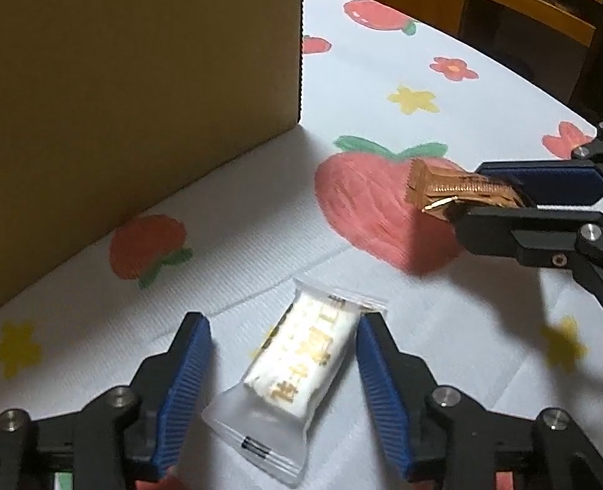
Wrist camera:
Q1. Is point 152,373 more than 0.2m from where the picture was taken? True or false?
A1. false

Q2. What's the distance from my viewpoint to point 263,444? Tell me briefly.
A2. Depth: 0.103m.

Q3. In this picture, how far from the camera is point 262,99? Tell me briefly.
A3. 0.163m or so.

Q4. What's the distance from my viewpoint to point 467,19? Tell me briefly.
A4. Roughly 1.050m from the viewpoint.

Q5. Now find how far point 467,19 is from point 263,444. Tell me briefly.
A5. Looks like 1.379m.

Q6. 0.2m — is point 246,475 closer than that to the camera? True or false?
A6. true

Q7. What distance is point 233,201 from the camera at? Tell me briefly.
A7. 0.164m.

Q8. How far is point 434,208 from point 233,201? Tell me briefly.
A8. Close to 0.085m.

